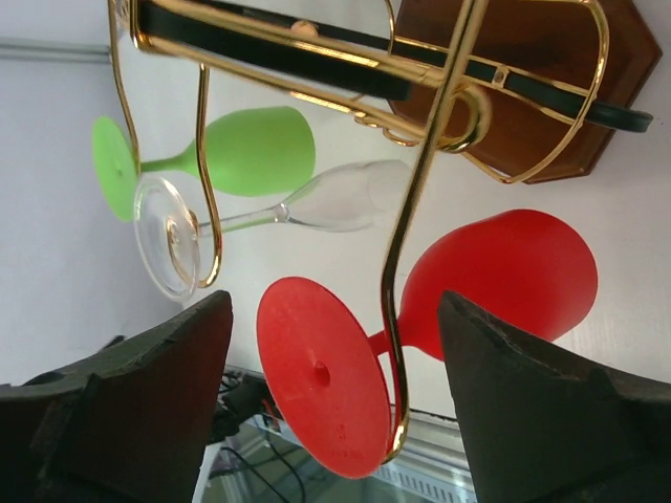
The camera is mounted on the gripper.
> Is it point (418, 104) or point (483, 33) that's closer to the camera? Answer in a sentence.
In this photo, of point (418, 104) and point (483, 33), the one closer to the camera is point (483, 33).
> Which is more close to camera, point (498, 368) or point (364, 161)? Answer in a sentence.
Weighing point (498, 368) against point (364, 161) for camera distance, the nearer is point (498, 368).
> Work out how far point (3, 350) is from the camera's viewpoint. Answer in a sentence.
Measured from the camera, point (3, 350) is 77.5 cm away.
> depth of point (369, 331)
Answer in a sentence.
In camera coordinates, point (369, 331) has a depth of 53.4 cm.
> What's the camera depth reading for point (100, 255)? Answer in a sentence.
The distance between the lens and point (100, 255) is 90.1 cm.
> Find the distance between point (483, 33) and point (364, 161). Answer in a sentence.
The actual distance between point (483, 33) and point (364, 161) is close to 18.1 cm.
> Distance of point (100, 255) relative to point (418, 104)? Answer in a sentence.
Taking depth into account, point (418, 104) and point (100, 255) are 80.7 cm apart.
